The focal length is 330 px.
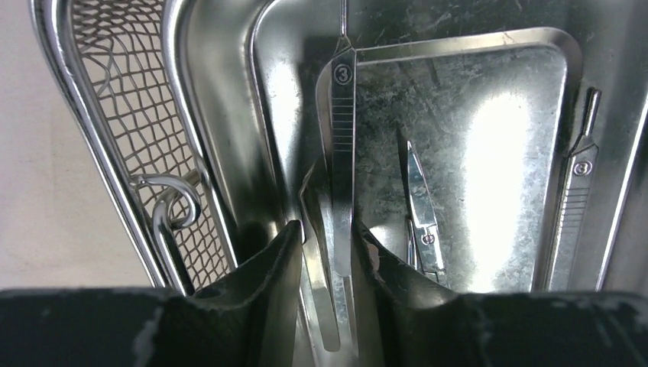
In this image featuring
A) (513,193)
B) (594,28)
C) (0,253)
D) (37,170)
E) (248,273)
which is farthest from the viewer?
(0,253)

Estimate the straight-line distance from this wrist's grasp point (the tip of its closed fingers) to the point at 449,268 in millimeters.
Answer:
65

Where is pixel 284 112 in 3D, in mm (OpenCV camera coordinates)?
(-18, -30, 135)

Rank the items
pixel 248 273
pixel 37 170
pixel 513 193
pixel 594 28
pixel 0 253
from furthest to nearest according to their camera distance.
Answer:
pixel 0 253, pixel 37 170, pixel 513 193, pixel 594 28, pixel 248 273

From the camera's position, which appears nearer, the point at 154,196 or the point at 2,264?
the point at 154,196

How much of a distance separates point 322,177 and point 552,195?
97 mm

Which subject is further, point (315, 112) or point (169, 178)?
point (315, 112)

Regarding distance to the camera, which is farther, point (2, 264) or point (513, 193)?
point (2, 264)

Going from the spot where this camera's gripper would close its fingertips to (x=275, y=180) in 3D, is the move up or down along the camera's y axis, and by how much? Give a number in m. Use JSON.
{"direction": "up", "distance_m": 0.021}

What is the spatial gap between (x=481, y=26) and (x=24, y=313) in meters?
0.136

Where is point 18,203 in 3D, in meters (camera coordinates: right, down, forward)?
(-0.172, 0.011, 0.181)

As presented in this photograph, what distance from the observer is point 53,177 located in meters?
0.169

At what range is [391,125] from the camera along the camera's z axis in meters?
0.133

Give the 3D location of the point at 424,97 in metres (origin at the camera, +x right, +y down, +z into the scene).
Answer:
(0.037, -0.034, 0.127)

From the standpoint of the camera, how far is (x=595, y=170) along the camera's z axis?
131mm

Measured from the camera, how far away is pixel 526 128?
0.419ft

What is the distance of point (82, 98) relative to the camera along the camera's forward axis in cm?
7.9

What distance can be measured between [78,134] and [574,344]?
0.640ft

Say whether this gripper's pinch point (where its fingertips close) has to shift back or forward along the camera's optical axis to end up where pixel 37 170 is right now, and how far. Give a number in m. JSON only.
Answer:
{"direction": "forward", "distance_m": 0.019}

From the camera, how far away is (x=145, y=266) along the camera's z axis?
0.098 metres

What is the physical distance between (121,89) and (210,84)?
0.101ft

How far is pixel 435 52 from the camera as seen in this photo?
120 mm

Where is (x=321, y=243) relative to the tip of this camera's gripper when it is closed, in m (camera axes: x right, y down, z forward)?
(-0.002, 0.009, 0.007)

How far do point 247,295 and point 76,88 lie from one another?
0.064 m

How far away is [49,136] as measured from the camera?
6.26 inches

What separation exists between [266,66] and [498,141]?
0.096 m

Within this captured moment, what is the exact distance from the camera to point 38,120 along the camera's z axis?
0.512 ft
